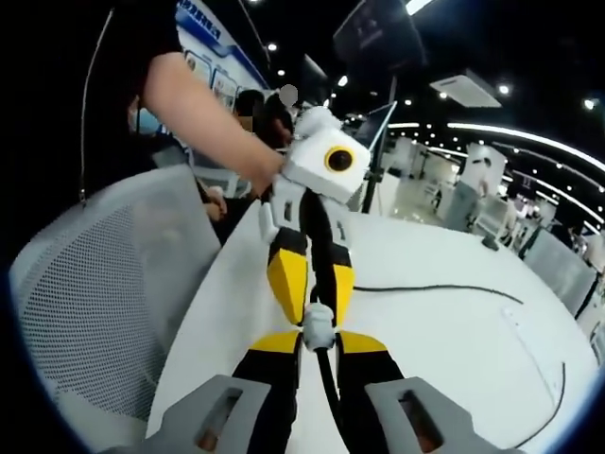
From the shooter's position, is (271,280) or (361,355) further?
(271,280)

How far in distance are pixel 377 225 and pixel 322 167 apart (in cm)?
44.1

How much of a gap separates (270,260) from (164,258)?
179 millimetres

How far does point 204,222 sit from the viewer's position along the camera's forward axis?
0.327 meters

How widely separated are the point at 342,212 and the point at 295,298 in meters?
0.118

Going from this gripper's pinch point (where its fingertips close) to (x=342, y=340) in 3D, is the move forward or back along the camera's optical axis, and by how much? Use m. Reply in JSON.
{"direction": "back", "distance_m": 0.031}

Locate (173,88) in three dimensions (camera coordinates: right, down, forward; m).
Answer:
(-0.197, -0.211, 0.178)

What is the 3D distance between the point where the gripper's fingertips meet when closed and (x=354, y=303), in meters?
0.167

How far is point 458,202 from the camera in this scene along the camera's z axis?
272.3 cm

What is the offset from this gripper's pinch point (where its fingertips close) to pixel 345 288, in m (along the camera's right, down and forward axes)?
(0.023, -0.021, 0.021)

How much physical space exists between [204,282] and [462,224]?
374.6 cm

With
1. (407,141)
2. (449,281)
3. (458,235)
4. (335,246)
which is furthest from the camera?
(407,141)

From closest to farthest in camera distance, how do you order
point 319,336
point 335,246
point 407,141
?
1. point 319,336
2. point 335,246
3. point 407,141

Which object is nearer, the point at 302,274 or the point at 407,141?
the point at 302,274

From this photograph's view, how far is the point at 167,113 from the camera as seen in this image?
7.68 inches

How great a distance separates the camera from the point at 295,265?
0.440ft

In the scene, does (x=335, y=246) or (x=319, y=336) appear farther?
(x=335, y=246)

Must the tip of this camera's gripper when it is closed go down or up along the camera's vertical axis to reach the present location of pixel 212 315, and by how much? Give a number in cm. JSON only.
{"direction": "down", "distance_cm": 3.7}

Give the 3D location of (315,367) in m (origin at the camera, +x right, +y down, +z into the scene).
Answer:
(0.006, 0.139, 0.177)

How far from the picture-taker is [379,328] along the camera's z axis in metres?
0.234

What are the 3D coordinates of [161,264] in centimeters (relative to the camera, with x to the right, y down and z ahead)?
(-19.3, 3.8, 20.6)

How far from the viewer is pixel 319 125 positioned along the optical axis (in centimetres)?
17.3

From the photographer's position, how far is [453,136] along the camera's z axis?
155.57 inches

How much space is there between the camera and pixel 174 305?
0.208 meters

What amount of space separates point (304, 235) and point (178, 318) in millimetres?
209

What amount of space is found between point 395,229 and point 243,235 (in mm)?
434

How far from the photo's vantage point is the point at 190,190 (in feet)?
0.967
